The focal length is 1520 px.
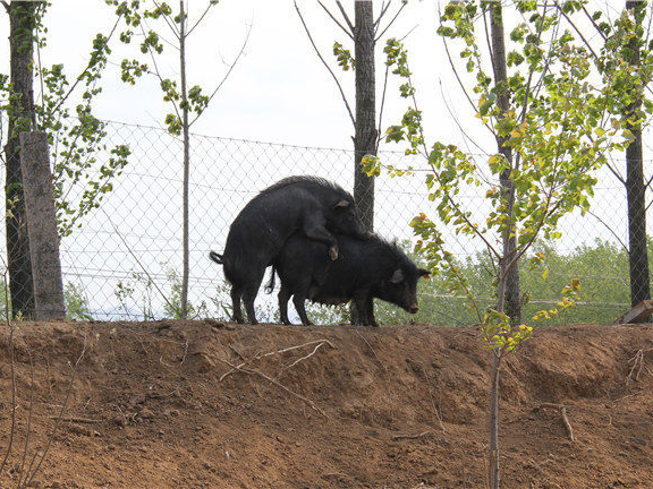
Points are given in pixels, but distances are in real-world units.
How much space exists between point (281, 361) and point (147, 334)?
0.94 meters

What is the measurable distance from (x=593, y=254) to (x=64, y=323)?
55.3 feet

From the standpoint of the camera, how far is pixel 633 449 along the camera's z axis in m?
10.6

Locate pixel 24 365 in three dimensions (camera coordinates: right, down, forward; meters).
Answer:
(-1.82, 0.73, 9.14)

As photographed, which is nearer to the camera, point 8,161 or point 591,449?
point 591,449

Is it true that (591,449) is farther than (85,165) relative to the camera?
No

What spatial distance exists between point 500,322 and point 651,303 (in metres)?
7.95

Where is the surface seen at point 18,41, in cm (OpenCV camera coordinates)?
(-315, -208, 1554)

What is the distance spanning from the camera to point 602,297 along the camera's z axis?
27.5m

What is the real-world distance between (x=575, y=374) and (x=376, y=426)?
2.66 m

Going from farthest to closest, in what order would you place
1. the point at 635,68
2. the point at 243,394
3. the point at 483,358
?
1. the point at 483,358
2. the point at 243,394
3. the point at 635,68

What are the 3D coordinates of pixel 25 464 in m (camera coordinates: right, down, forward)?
(-1.44, 1.06, 7.26)

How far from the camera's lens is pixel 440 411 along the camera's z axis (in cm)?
1093

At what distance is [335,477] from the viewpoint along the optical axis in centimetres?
870

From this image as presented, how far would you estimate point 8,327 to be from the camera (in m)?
9.32

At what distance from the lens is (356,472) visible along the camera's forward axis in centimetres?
889

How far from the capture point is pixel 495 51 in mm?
15201

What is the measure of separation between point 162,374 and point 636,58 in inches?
269

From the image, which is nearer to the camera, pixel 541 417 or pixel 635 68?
pixel 635 68

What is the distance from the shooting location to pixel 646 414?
1158 cm

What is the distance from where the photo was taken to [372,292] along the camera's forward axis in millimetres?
14242

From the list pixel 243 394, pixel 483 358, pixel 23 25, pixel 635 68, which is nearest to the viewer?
pixel 635 68

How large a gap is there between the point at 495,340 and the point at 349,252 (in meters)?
5.58
